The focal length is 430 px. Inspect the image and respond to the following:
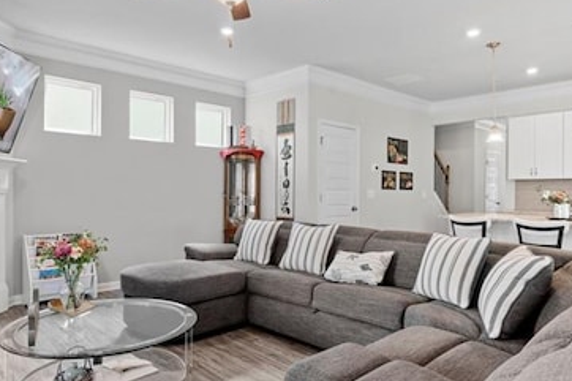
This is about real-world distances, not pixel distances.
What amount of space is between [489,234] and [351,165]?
6.68ft

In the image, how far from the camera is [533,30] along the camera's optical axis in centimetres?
426

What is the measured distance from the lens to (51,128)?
4.61m

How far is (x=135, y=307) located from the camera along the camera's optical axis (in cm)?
280

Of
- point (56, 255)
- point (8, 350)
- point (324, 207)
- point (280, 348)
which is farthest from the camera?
point (324, 207)

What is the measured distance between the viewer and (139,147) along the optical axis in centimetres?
524

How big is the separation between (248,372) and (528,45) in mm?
4385

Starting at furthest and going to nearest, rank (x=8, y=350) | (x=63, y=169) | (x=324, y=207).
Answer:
(x=324, y=207), (x=63, y=169), (x=8, y=350)

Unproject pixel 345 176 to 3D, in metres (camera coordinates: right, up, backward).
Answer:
(0.82, 0.20, -5.96)

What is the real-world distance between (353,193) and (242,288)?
2.85 metres

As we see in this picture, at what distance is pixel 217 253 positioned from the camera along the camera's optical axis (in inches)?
171

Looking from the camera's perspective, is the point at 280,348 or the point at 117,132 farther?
the point at 117,132

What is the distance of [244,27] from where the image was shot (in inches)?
165

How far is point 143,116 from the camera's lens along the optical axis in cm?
536

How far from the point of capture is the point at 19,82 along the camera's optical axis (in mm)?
3873

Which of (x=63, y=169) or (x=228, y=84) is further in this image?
(x=228, y=84)

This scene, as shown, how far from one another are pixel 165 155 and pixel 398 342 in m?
4.20

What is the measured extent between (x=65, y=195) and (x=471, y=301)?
4151mm

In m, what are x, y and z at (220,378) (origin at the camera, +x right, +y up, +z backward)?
(-0.41, -1.19, -2.70)

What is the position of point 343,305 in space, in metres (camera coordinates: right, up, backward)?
(0.41, -0.81, -3.02)

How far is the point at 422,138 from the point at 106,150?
5038 millimetres

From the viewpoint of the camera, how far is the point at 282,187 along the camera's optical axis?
580cm

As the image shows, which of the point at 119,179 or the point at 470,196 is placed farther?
the point at 470,196
